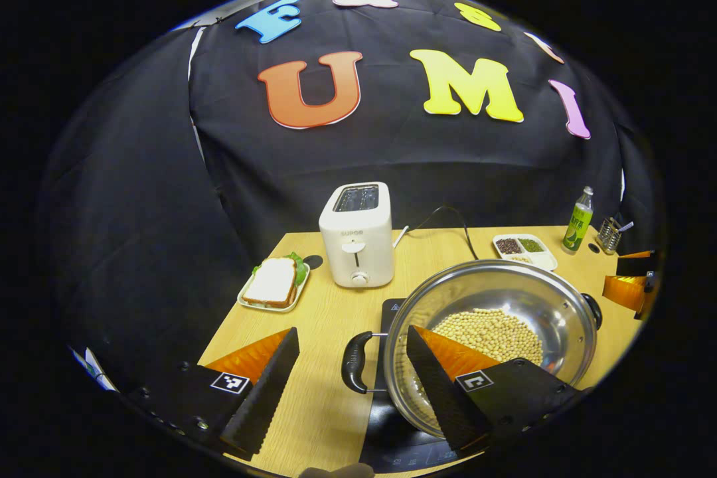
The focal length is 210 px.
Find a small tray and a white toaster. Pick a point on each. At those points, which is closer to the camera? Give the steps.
Small tray: pixel (255, 306), depth: about 34.0 cm
White toaster: pixel (356, 230), depth: about 30.6 cm
Depths: 30.6 < 34.0
Closer to the camera: white toaster
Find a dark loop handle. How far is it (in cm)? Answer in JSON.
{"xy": [353, 354], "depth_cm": 16.4}
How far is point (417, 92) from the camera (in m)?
0.397
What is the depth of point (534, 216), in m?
0.543
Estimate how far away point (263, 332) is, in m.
0.308
